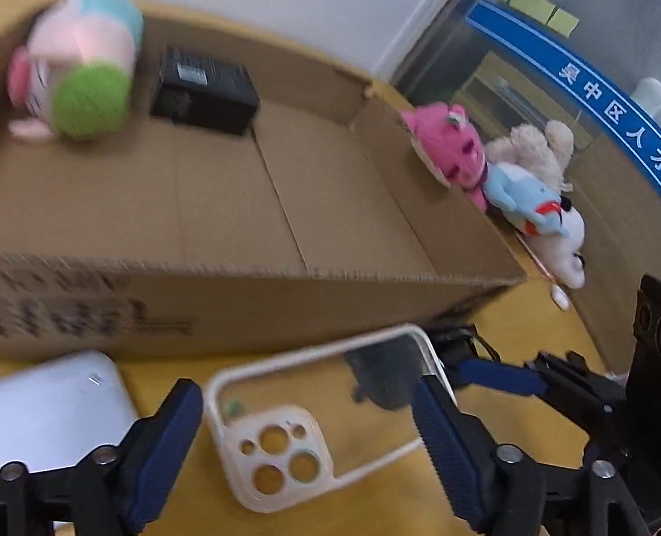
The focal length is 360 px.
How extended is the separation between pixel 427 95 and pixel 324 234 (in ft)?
3.15

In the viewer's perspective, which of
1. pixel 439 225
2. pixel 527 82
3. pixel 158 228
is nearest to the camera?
pixel 158 228

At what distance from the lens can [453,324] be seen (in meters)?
0.28

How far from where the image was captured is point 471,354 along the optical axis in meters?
0.29

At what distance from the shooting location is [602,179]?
62.2 cm

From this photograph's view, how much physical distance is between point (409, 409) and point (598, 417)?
0.13 metres

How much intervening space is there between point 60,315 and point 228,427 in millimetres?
91

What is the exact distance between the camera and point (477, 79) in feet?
2.88

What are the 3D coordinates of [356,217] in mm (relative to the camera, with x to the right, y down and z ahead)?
(25, -49, 342)

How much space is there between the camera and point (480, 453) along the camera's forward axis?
7.2cm

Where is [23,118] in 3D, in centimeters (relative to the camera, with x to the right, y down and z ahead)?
(-22.9, -11.9, 17.6)

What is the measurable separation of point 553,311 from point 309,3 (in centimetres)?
92.1

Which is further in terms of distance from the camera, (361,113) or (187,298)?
(361,113)

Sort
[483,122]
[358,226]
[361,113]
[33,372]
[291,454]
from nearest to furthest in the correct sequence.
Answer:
1. [33,372]
2. [291,454]
3. [358,226]
4. [361,113]
5. [483,122]

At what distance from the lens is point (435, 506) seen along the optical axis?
0.621 feet

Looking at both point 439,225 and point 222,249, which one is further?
point 439,225

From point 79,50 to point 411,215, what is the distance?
36.0 centimetres

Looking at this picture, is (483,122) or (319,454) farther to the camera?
(483,122)

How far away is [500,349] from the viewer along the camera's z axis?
0.35m

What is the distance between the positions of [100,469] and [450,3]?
1241mm

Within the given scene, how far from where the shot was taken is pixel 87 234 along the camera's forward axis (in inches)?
6.81

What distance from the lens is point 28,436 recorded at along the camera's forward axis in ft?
0.28

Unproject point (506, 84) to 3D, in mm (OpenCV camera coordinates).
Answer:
(495, -513, 804)
